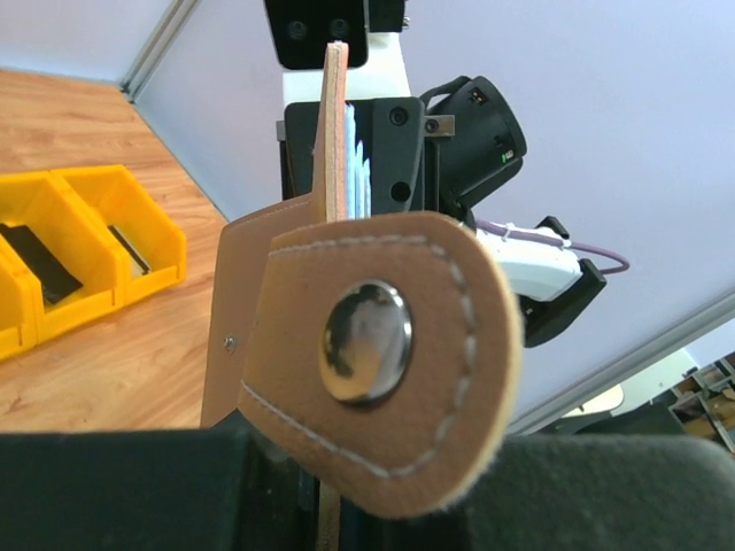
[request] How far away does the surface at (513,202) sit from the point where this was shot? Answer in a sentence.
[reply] It's about 832 mm away.
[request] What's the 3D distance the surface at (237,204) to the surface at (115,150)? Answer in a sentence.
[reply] That's roughly 256 mm.
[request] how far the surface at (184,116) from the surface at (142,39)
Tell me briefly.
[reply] Just about 158 mm.
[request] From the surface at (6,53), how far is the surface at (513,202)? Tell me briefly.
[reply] Roughly 840 mm.
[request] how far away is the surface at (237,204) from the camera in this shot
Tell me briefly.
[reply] 1015 mm or so.
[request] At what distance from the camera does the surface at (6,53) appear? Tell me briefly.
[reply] About 751 mm.
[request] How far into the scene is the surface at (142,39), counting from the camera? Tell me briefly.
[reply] 952 mm or so.
